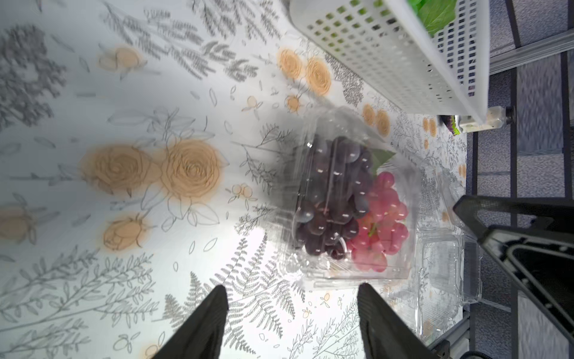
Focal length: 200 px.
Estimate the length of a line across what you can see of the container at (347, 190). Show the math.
Actual size ≈ 21.2 cm
Edge pixels: (338, 287), (353, 113)
Apparent size = √((353 - 338)² + (287 - 113)²) = 175 px
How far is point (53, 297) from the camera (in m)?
0.11
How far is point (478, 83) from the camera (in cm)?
31.1
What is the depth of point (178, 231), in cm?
14.7
